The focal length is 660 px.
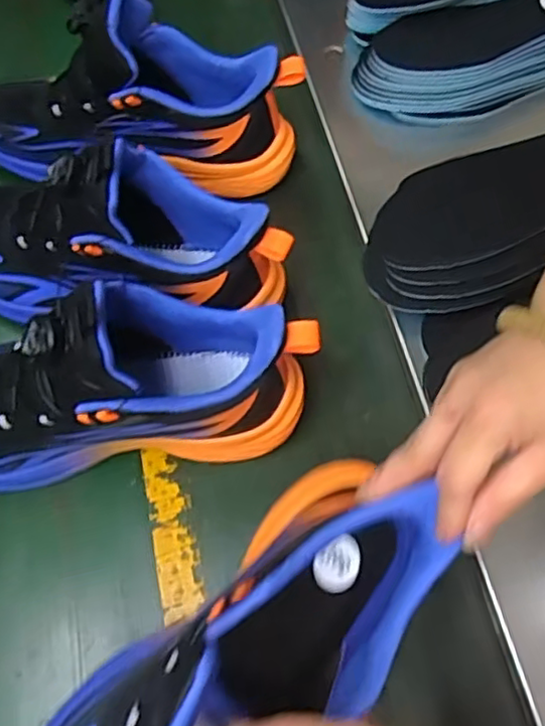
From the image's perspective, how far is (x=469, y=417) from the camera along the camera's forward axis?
0.283 metres

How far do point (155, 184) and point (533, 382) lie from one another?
0.290 metres

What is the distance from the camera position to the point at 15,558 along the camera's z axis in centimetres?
44.1

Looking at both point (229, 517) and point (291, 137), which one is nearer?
point (229, 517)

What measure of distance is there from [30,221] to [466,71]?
0.364 metres

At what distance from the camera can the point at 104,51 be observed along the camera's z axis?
1.495 feet

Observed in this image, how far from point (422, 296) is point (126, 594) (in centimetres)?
26.7

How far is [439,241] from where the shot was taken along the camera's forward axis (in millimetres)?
447

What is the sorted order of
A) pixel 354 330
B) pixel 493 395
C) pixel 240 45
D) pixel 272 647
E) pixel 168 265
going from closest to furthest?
pixel 493 395, pixel 272 647, pixel 168 265, pixel 354 330, pixel 240 45

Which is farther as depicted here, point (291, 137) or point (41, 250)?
point (291, 137)

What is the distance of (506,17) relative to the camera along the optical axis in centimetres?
55.1

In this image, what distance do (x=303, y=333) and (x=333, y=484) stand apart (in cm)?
8.9

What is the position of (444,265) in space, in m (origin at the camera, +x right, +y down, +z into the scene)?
(0.121, -0.069, 0.440)

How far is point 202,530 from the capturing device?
0.439 m

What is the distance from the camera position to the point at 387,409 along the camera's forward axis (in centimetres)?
46.6

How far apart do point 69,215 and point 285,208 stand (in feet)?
0.633

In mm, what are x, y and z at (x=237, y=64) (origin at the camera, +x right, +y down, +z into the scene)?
(-26, -232, 490)

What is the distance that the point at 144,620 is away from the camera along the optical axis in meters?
0.420

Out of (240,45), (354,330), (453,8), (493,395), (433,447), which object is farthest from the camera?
(240,45)

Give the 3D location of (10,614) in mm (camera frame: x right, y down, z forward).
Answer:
(-153, 147, 428)

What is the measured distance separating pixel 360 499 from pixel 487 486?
0.234ft

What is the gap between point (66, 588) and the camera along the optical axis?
431mm

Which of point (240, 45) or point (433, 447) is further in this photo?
point (240, 45)
